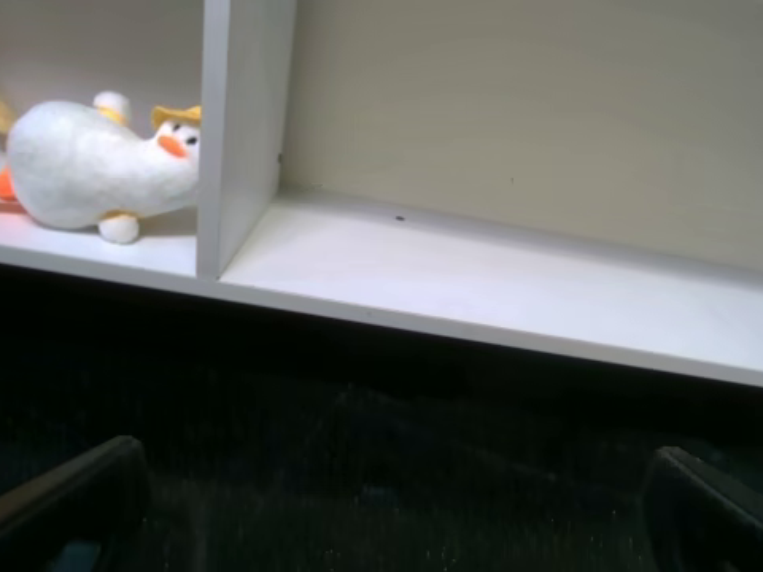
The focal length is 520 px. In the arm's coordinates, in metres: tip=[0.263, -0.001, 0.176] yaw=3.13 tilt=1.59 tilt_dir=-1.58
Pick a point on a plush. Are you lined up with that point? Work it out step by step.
Plush: at (89, 175)
Spot straight below the gripper: below the image
Error right in the image ~ -0.177 m
Error up in the image ~ 0.218 m
Image right, in the arm's axes = (cos(yaw), sin(yaw)) = (cos(3.13), sin(3.13)) = (-1.000, 0.012)
Image up, in the arm's axes = (-sin(yaw), cos(yaw)) = (-0.012, -1.000)
Move = error right * image right + error up * image up = -0.177 * (-1.000, 0.012) + 0.218 * (-0.012, -1.000) = (0.174, -0.220) m
Target = tip + move = (0.263, -0.001) + (0.174, -0.220) = (0.437, -0.221) m
Length of the move = sqrt(0.174**2 + (-0.220)**2) = 0.280 m
Lined up (within 0.02 m)? 0.280 >= 0.02, so no
